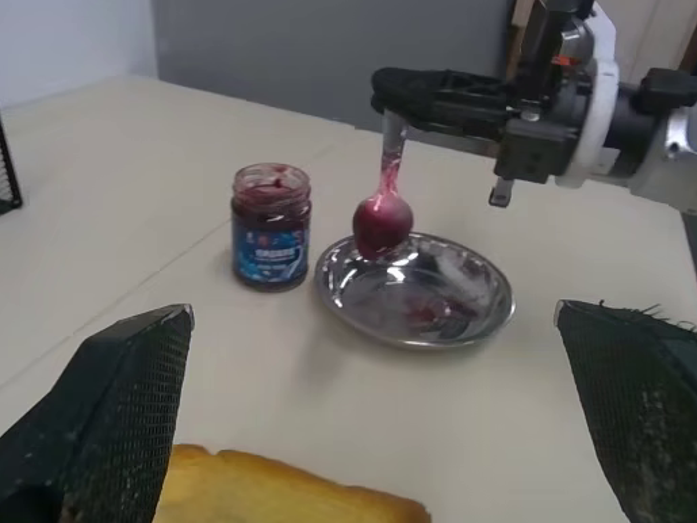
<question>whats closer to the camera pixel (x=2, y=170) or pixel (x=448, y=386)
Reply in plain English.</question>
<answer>Of pixel (x=448, y=386) and pixel (x=2, y=170), the one nearer the lens is pixel (x=448, y=386).</answer>
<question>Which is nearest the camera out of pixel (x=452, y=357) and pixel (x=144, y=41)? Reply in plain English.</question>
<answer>Between pixel (x=452, y=357) and pixel (x=144, y=41), the one closer to the camera is pixel (x=452, y=357).</answer>
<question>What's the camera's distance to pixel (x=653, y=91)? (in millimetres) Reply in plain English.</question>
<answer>Measured from the camera, pixel (x=653, y=91) is 254 mm away.</answer>
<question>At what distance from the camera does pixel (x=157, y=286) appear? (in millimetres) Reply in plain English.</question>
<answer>Measured from the camera, pixel (x=157, y=286) is 383 mm away.</answer>
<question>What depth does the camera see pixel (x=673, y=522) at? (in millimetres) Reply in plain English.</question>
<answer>As far as I can tell, pixel (x=673, y=522) is 69 mm from the camera.</answer>
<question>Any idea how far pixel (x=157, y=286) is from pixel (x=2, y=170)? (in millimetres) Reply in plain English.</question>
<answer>As the crow flies, pixel (x=157, y=286) to pixel (x=2, y=170) is 260 mm.</answer>
